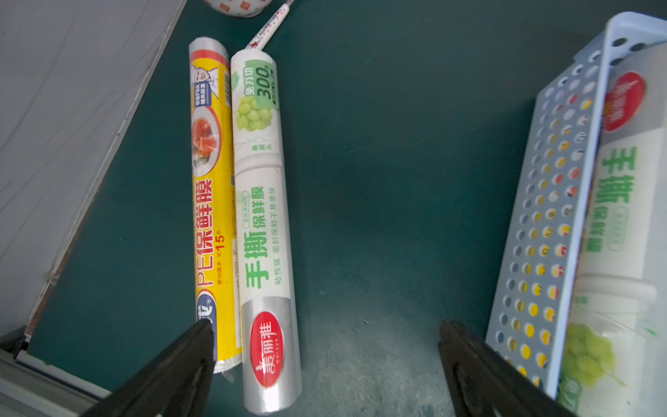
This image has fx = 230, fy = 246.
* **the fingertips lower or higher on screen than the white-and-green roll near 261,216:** lower
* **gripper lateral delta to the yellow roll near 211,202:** left by 4.3 inches
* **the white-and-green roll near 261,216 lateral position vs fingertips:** left by 2.3 inches
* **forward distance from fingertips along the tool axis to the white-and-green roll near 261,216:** 4.4 inches
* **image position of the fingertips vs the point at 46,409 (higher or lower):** higher
